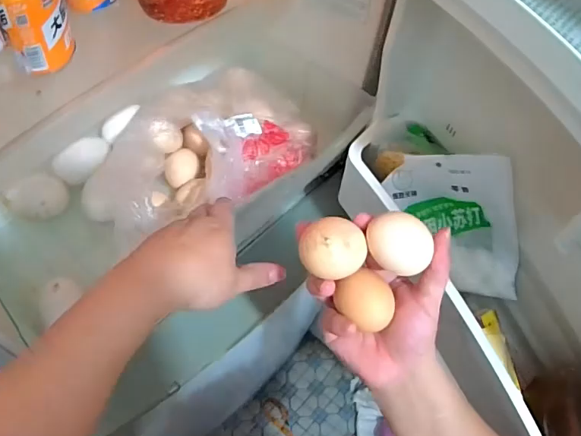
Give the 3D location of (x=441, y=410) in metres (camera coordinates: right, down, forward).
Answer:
(0.123, 0.145, 0.331)

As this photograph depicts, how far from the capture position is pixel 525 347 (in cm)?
45.7

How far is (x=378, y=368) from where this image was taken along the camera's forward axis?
34.2 cm

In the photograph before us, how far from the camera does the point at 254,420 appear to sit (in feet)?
4.307

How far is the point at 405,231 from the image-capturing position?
0.310 metres

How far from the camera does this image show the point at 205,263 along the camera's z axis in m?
0.323

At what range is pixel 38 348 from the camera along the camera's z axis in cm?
24.9

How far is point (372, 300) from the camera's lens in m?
0.322

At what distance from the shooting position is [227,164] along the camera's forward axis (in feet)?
1.542

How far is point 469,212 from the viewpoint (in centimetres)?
43.3
